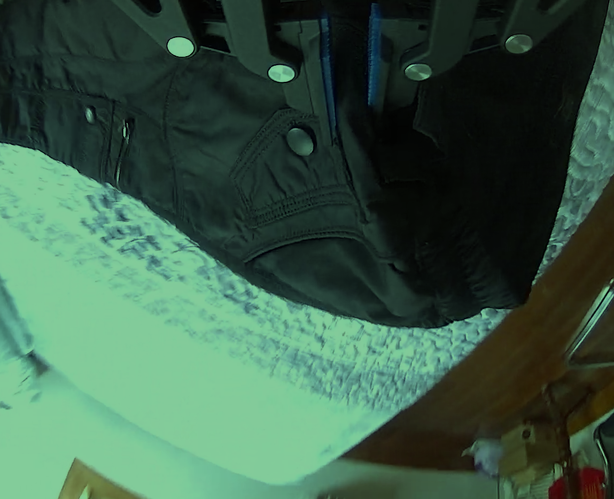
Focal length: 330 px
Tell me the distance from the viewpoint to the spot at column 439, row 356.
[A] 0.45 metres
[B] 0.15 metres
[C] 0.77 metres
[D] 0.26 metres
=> A
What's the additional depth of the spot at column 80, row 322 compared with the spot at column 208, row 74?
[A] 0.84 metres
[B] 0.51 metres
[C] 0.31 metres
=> B
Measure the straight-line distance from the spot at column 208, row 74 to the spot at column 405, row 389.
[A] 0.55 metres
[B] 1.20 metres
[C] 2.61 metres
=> A
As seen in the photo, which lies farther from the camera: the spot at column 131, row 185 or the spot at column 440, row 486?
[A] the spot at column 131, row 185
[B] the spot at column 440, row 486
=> B
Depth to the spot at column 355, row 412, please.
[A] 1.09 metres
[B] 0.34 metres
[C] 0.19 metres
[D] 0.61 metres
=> D
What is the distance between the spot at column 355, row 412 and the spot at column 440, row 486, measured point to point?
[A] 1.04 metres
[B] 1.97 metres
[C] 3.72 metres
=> B
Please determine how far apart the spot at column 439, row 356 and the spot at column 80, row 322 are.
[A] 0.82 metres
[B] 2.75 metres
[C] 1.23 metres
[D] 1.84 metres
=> A
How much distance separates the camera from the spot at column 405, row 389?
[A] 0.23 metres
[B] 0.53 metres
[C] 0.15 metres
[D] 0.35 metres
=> B
